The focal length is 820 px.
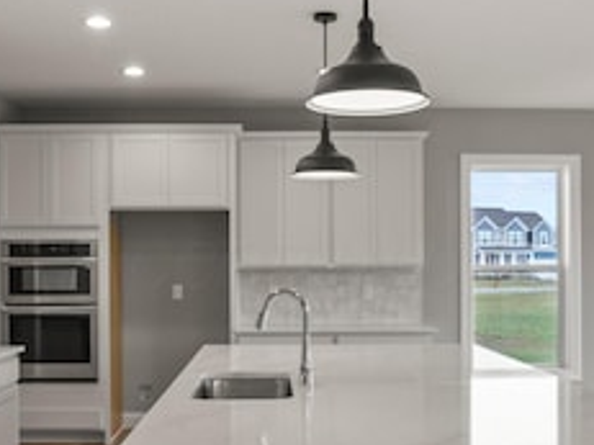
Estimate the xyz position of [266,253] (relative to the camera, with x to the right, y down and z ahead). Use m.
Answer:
(-0.24, 0.25, 6.23)

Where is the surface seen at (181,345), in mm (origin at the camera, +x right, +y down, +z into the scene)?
(-931, 1003, 6563)

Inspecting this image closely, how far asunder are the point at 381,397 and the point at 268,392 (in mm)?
639

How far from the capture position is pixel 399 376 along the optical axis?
3.14m

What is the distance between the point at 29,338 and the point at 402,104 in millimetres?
4280

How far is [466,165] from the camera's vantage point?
6717mm

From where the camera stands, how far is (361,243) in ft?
20.5

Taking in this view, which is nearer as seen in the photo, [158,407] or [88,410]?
[158,407]

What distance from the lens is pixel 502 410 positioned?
7.96 feet

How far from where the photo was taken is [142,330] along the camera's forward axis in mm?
6577

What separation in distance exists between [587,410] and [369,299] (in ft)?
13.5

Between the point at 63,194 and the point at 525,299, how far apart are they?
379 cm

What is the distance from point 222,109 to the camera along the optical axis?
668 centimetres

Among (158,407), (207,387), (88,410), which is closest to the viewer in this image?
(158,407)

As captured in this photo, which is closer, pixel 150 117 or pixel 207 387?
pixel 207 387

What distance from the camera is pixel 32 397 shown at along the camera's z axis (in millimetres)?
5931

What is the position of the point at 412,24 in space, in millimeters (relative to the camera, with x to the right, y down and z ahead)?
(619, -1051, 4472)

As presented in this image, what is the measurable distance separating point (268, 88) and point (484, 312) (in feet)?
8.38

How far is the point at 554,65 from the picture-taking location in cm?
537

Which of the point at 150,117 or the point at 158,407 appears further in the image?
the point at 150,117

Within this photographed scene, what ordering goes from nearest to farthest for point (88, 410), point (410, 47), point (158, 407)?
point (158, 407)
point (410, 47)
point (88, 410)

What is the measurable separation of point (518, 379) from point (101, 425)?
3.77 meters

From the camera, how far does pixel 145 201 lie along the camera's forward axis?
610 cm
